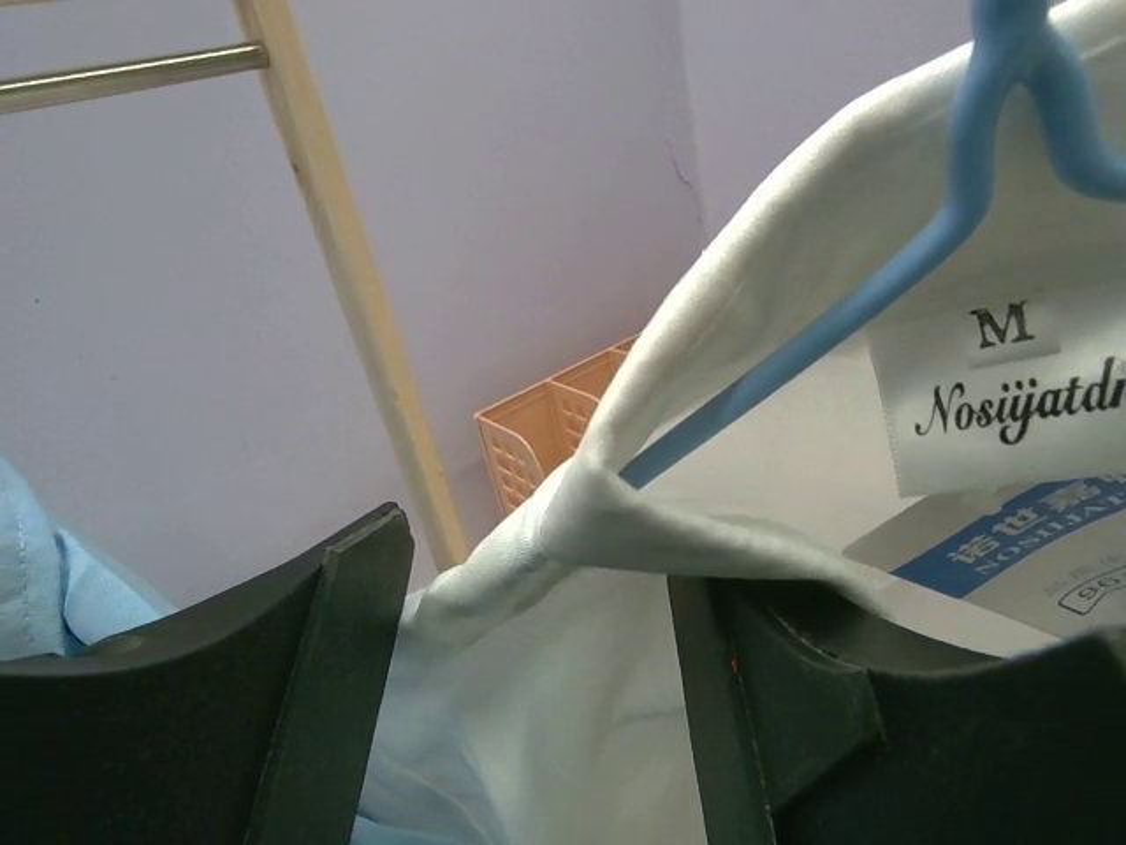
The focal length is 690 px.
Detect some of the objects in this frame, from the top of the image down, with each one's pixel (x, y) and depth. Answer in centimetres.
1. blue clothes hanger: [1016, 43]; 7.1 cm
2. wooden clothes rack: [273, 48]; 26.3 cm
3. orange plastic basket: [532, 432]; 65.0 cm
4. light blue cloth: [58, 595]; 15.4 cm

